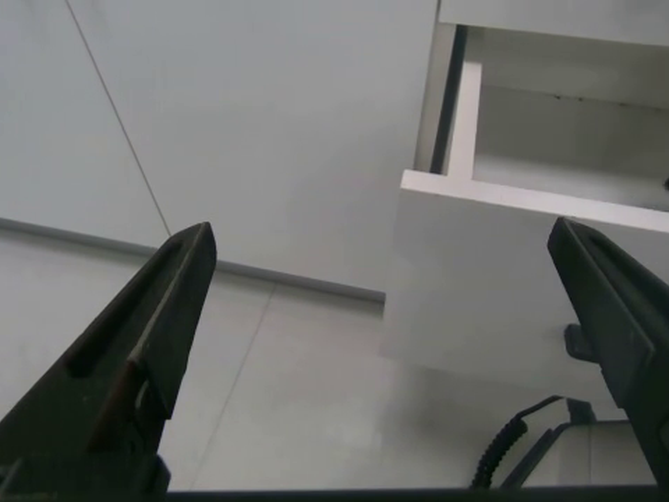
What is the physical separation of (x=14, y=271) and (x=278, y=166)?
671 millimetres

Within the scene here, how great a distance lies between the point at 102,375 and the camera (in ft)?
0.262

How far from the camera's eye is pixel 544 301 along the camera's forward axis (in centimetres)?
30.6

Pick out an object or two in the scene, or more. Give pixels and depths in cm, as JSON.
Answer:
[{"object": "floor tile", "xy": [74, 292], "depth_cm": 88.8}]

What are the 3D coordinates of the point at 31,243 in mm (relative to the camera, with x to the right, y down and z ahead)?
(-626, -16, 960)

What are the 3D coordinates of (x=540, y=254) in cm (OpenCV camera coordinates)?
(12.6, 0.2, 27.5)

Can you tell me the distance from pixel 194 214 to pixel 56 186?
0.761ft

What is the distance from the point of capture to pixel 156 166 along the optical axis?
0.638m

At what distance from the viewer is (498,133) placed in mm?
586

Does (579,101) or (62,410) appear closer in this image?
(62,410)

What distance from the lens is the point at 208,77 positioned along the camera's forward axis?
0.511 metres

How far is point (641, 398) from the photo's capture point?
0.088 meters

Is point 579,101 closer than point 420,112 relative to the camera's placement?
No

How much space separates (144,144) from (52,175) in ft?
0.678

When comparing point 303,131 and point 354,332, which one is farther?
point 354,332

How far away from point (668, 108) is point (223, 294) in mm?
776

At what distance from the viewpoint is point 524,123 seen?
23.51 inches

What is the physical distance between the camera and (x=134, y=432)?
0.267 feet
